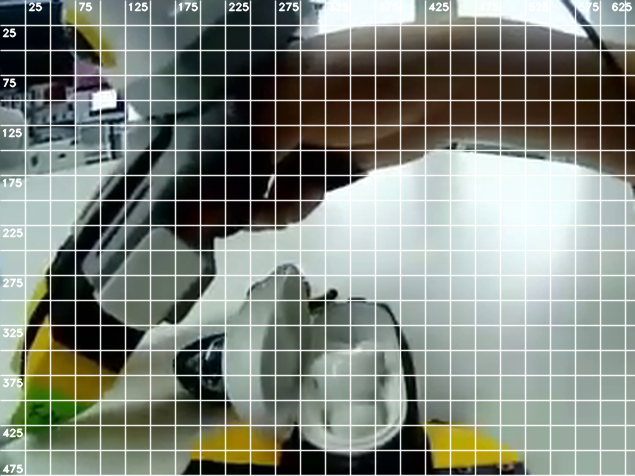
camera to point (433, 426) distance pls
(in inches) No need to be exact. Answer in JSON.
{"value_in": 4}
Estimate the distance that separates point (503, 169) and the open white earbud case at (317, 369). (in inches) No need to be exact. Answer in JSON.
{"value_in": 24}
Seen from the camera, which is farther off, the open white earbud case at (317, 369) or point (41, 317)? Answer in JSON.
{"value": "point (41, 317)"}
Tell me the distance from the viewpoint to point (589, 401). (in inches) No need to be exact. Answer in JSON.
{"value_in": 5}
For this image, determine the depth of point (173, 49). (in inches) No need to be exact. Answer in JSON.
{"value_in": 4}
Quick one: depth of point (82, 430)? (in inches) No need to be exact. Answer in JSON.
{"value_in": 5}
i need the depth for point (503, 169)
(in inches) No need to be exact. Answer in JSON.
{"value_in": 24}
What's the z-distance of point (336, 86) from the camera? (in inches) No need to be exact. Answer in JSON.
{"value_in": 5}
